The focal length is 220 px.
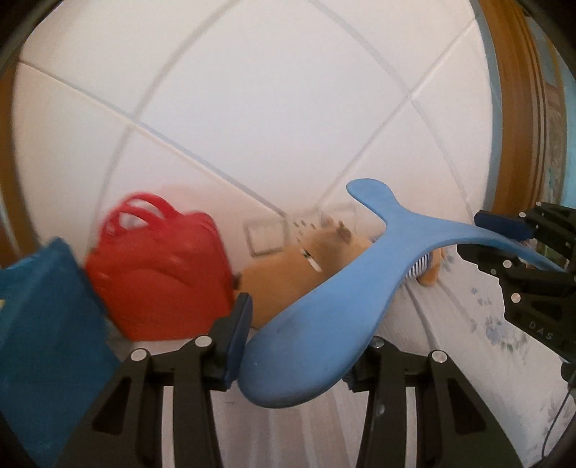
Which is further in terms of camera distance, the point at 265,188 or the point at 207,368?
the point at 265,188

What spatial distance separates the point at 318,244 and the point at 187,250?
225mm

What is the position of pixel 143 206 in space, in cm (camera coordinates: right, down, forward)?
(-28.2, -7.0, 36.6)

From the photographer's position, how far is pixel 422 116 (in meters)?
0.42

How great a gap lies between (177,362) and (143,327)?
1.377 feet

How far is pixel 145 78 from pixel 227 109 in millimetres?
193

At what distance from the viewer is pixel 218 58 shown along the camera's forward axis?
0.964ft

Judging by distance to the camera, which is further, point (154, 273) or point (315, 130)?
point (315, 130)

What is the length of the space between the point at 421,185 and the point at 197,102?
0.58m

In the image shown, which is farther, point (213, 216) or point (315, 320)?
point (213, 216)

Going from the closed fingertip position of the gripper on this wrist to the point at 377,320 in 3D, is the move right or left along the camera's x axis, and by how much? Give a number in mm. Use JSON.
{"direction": "right", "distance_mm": 37}

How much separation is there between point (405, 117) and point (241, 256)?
52.1cm

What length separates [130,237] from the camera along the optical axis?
0.32 meters

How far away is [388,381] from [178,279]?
1.153 ft

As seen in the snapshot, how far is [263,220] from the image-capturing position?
0.48 m

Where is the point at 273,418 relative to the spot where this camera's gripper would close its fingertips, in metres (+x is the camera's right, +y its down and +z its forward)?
(-0.020, 0.232, 0.125)

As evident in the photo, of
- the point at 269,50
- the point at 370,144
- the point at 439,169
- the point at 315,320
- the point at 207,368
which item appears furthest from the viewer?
the point at 439,169

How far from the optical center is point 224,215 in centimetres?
45.8

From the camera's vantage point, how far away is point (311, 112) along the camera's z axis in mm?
387

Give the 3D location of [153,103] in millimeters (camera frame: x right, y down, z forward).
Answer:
(-258, -265, 308)

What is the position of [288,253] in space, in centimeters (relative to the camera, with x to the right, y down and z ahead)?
(0.2, 2.2, 39.9)

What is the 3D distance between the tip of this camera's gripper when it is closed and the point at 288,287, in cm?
26.0

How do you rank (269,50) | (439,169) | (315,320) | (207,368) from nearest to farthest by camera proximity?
(207,368), (315,320), (269,50), (439,169)

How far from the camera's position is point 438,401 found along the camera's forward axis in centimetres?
4.2

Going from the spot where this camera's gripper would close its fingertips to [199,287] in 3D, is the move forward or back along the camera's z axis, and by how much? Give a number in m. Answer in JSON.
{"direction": "forward", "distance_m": 0.219}

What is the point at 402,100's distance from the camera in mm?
393

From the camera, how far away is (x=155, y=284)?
327mm
